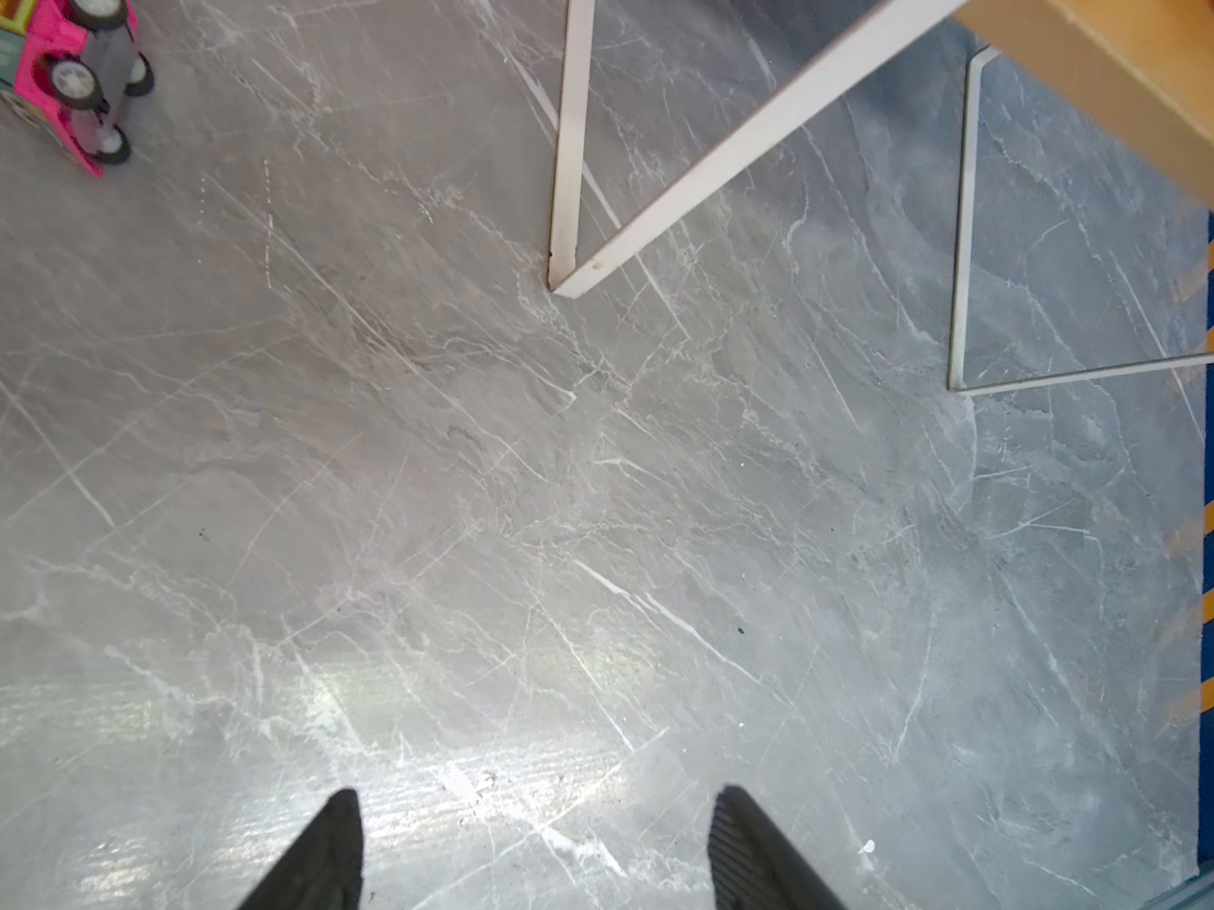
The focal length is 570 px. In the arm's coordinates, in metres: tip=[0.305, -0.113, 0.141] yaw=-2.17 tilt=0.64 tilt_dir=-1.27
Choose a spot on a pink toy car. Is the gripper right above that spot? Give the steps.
Pink toy car: at (63, 65)
Going straight down, the gripper lands at: (388, 650)
Offset right in the picture ≈ -0.090 m
Offset up in the picture ≈ 0.160 m
Picture right, in the arm's axes = (cos(yaw), sin(yaw)) = (cos(-2.17), sin(-2.17)) = (-0.564, -0.826)
Picture up, in the arm's axes = (-sin(yaw), cos(yaw)) = (0.826, -0.564)
Move = offset right * picture right + offset up * picture up = -0.090 * (-0.564, -0.826) + 0.160 * (0.826, -0.564) = (0.183, -0.016) m
Goal = tip + move = (0.305, -0.113) + (0.183, -0.016) = (0.488, -0.129) m
Length of the move = sqrt(0.183^2 + (-0.016)^2) = 0.184 m
Lined up (within 0.02 m)? 0.184 >= 0.02, so no
